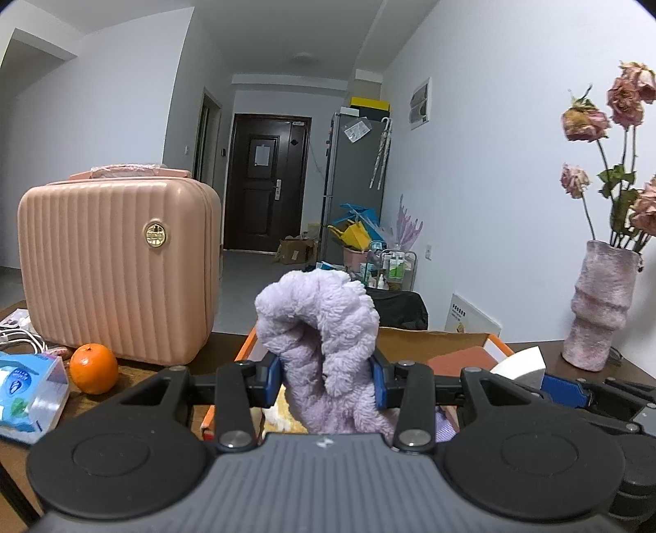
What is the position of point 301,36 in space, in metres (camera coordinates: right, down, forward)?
(-0.275, -2.582, 2.589)

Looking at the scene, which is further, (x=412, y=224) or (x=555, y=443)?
(x=412, y=224)

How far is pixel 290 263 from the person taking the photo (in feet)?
13.71

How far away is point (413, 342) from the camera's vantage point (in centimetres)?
40.7

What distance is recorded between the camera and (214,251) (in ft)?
1.33

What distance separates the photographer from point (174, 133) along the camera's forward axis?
7.666 feet

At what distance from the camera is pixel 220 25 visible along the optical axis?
88.49 inches

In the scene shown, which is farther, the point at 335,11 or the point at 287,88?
the point at 287,88

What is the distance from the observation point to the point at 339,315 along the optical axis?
0.385 feet

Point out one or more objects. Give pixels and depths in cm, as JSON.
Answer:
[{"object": "fluffy lilac plush cloth", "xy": [323, 323], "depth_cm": 11.8}]

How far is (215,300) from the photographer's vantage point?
0.43m

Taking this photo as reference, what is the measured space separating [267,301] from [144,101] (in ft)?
9.46

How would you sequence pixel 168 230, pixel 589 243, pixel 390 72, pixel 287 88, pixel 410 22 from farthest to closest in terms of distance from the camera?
1. pixel 287 88
2. pixel 390 72
3. pixel 410 22
4. pixel 589 243
5. pixel 168 230

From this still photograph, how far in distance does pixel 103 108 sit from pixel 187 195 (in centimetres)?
289.9

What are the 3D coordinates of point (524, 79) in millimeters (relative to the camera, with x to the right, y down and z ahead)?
(785, -772, 840)

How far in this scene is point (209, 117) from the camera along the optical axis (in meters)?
3.42

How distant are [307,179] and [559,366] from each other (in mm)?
4464

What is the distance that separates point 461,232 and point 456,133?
57.0cm
